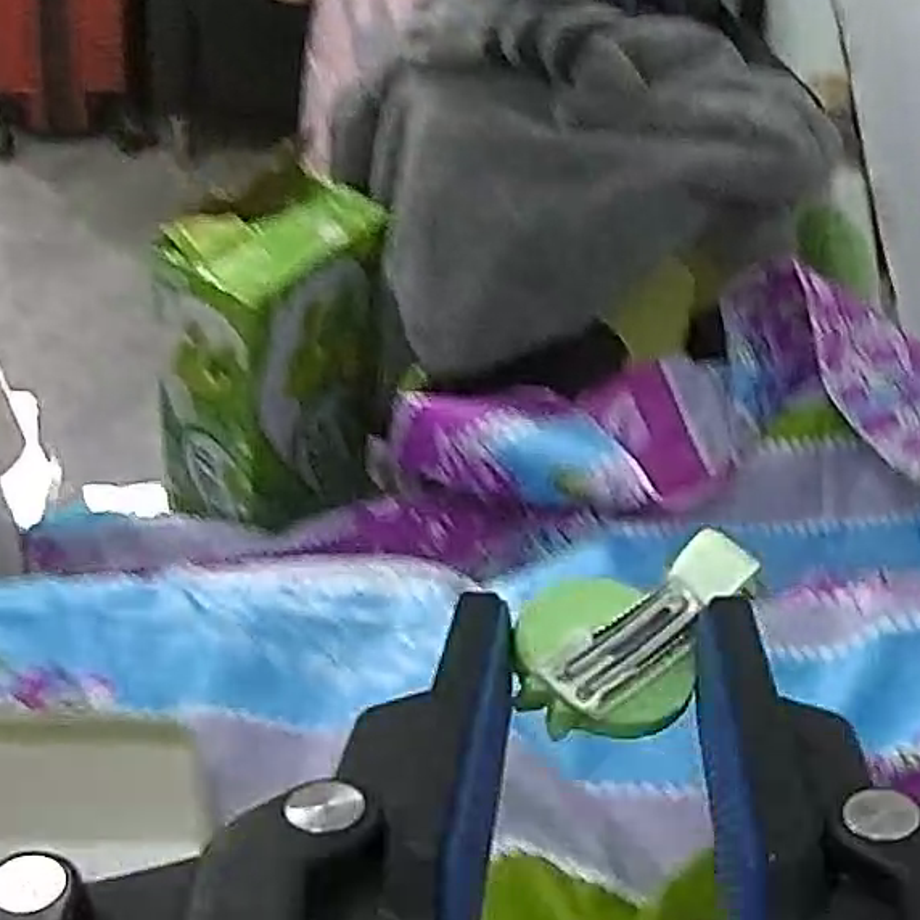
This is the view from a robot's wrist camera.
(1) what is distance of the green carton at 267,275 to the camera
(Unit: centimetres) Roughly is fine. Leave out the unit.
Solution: 73
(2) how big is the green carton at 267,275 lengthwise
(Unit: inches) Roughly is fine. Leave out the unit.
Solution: 13
